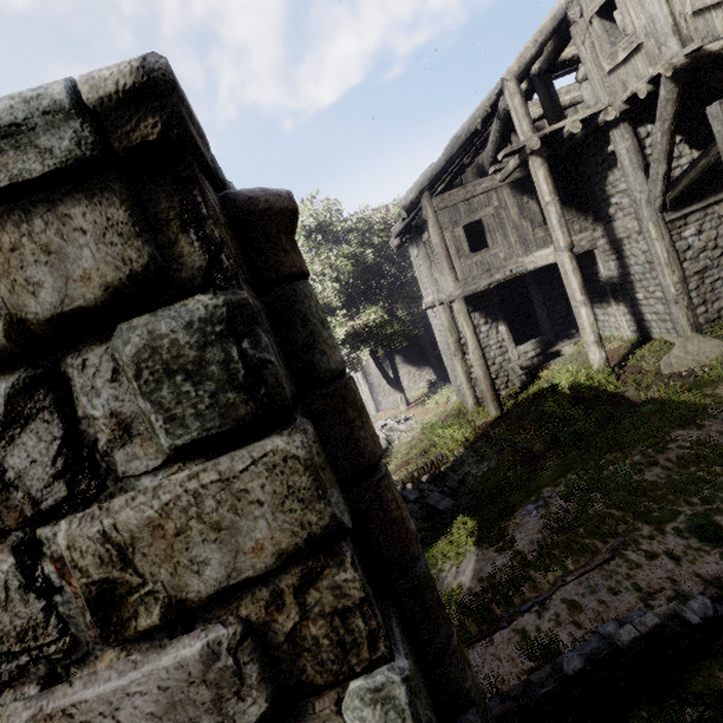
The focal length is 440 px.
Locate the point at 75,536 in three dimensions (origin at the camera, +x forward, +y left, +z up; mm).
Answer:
(1859, 1171, -716)

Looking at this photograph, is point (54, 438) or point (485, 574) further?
point (485, 574)

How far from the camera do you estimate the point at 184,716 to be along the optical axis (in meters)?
1.94

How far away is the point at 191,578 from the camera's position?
1.92 metres

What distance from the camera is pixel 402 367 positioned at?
32.4 meters

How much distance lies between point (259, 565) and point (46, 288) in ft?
4.73

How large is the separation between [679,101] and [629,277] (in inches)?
185

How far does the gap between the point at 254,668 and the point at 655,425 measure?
25.1 ft

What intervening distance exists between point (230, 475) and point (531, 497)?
7.08m

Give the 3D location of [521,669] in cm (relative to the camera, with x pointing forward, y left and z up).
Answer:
(481, -173, -331)

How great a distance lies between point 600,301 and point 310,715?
1547 centimetres

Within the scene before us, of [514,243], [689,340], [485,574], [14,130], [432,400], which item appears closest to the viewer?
[14,130]

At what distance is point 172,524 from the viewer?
190cm

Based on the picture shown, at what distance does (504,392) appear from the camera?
16226 mm

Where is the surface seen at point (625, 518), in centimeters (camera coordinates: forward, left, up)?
(585, -350, -207)

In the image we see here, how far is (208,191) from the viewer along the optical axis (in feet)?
6.71

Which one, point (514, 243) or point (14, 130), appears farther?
point (514, 243)

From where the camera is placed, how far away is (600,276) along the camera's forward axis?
14017mm

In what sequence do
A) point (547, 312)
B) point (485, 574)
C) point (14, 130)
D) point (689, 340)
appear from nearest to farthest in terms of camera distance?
point (14, 130) < point (485, 574) < point (689, 340) < point (547, 312)

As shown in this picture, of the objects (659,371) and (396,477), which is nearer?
(659,371)

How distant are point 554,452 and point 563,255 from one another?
5086 millimetres

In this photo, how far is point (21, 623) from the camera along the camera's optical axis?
192cm

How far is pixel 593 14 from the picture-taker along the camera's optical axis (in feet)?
33.4
